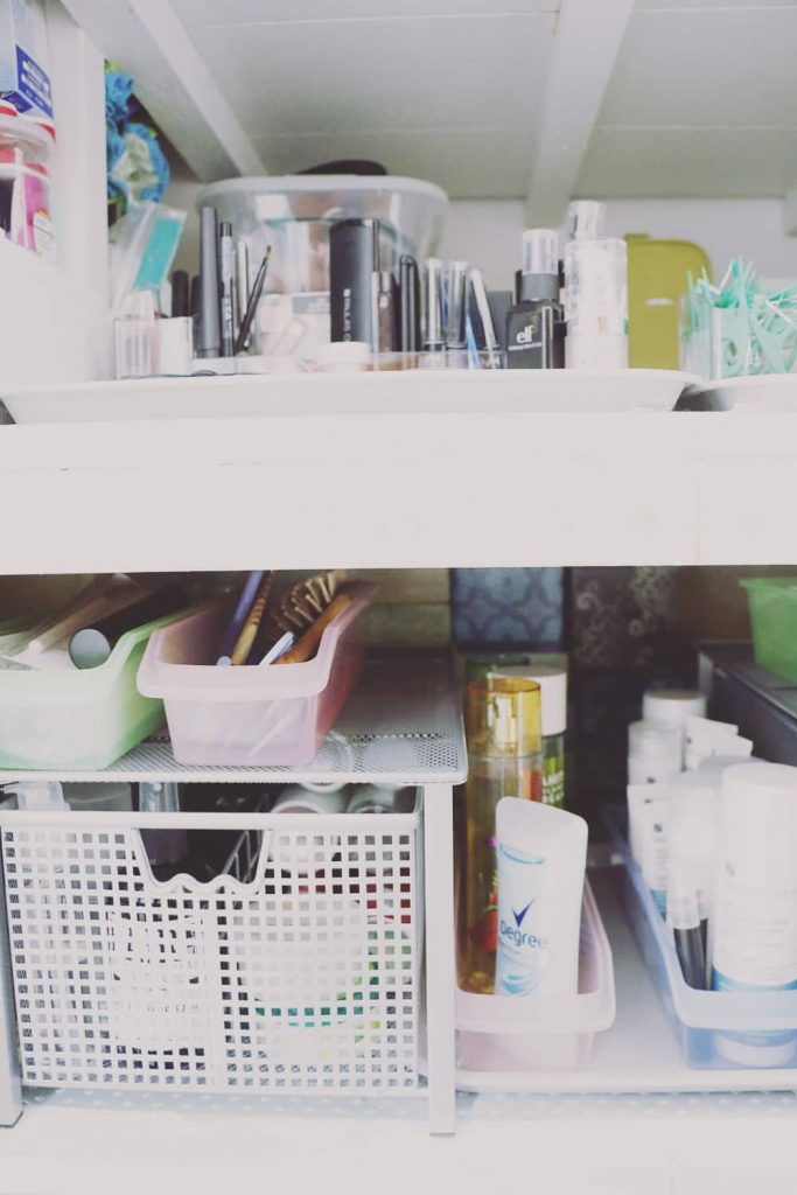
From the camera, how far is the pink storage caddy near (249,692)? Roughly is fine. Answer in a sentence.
Seen from the camera, the pink storage caddy near (249,692) lies at a depth of 90 cm.
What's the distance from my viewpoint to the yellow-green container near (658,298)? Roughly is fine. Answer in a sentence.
By my estimate, the yellow-green container near (658,298) is 132 cm from the camera.
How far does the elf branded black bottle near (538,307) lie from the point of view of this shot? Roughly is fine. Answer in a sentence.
The camera is separated from the elf branded black bottle near (538,307) by 107 cm.
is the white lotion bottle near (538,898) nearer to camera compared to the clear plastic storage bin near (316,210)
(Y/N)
Y.
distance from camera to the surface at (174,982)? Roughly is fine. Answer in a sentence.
The camera is separated from the surface at (174,982) by 93 cm.
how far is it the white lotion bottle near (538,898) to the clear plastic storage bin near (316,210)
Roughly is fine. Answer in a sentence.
In the real scene, the white lotion bottle near (538,898) and the clear plastic storage bin near (316,210) are separated by 63 cm, point to point.
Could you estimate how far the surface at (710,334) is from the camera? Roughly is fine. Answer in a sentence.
The depth of the surface at (710,334) is 110 cm.
